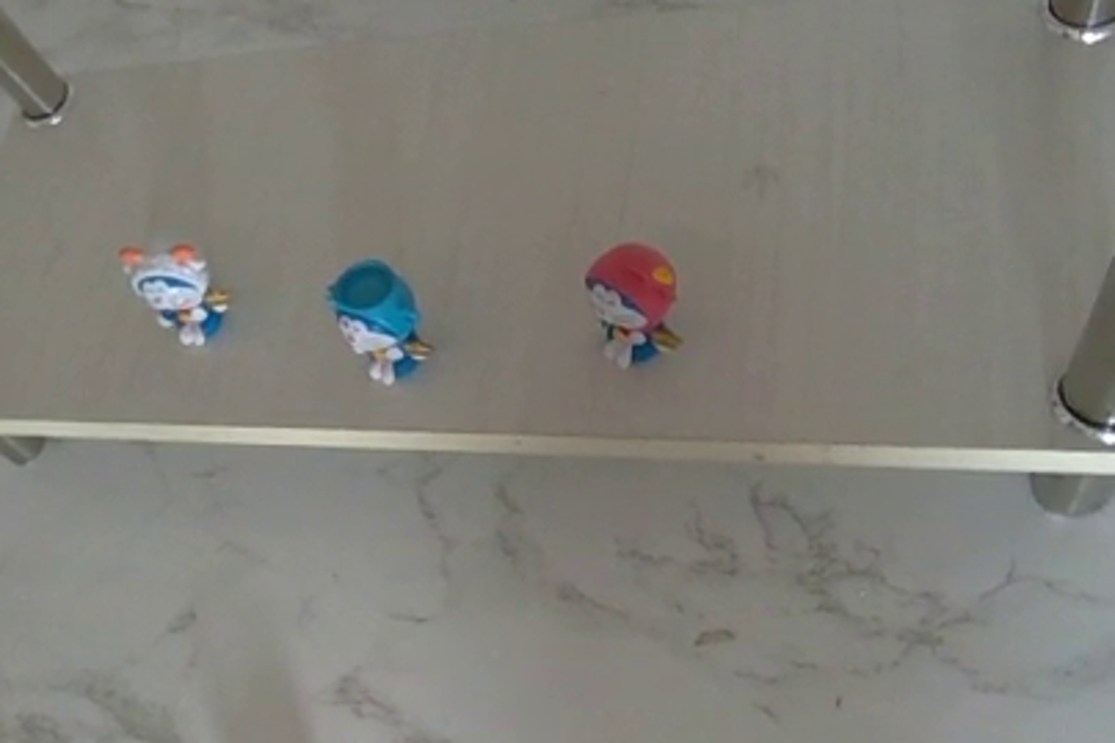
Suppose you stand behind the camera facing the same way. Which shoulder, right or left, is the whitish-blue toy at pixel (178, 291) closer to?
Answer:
Left
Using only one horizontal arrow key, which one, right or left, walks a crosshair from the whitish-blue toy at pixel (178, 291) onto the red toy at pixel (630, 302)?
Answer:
Right
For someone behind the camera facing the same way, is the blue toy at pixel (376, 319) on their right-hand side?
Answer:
No
